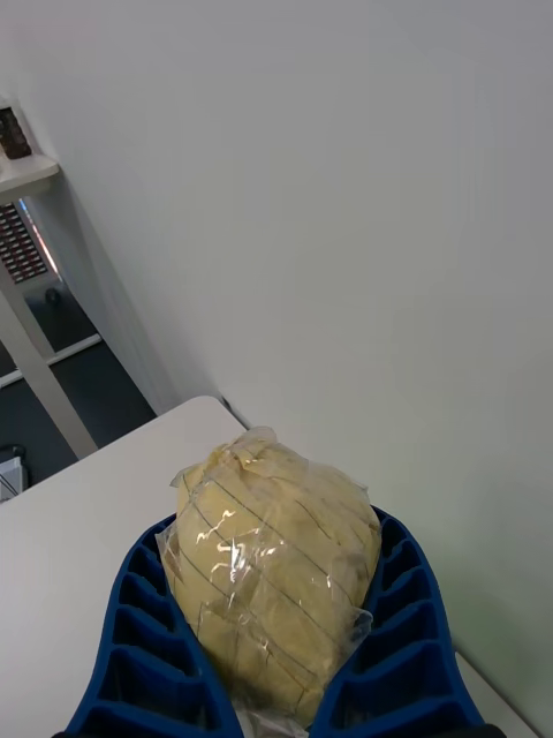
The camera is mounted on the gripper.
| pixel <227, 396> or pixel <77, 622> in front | pixel <77, 622> |
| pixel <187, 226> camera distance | 553 mm |
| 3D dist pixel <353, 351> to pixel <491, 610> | 245 mm |
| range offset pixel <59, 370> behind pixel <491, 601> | 2108 mm |
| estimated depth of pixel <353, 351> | 368 mm |
